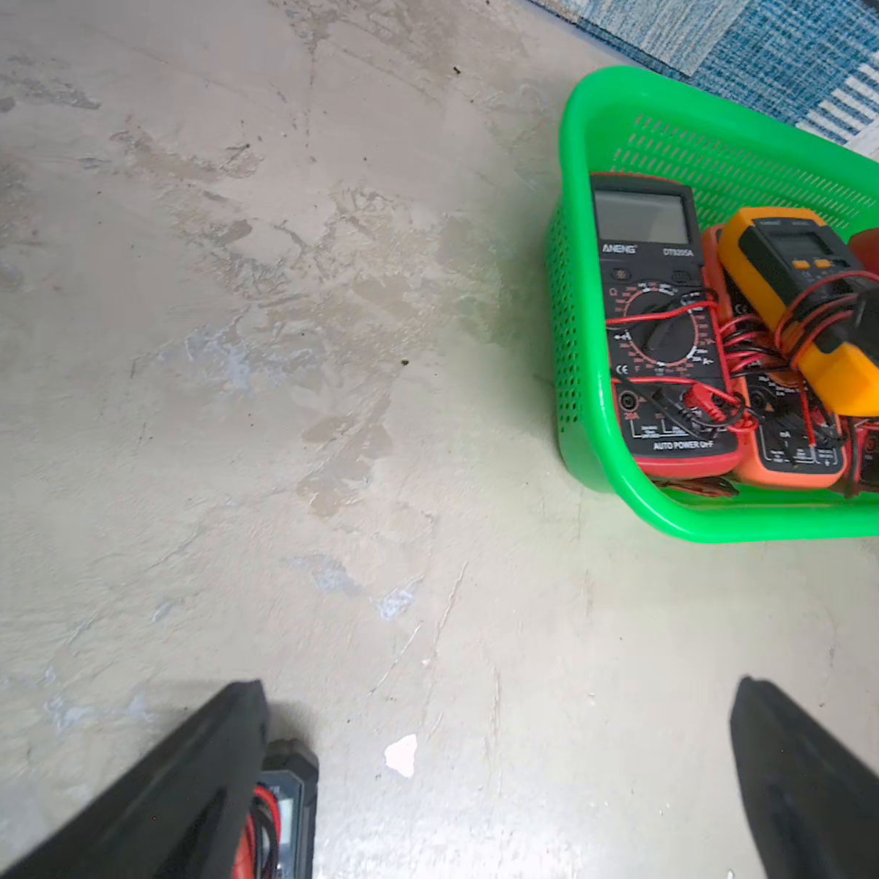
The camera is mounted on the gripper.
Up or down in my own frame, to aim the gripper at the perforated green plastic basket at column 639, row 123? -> up
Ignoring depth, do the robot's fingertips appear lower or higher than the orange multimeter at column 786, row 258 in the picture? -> lower
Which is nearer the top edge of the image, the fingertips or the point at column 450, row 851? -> the fingertips
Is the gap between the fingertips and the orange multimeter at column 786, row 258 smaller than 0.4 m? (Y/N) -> Y
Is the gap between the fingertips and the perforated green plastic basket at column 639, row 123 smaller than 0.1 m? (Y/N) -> N
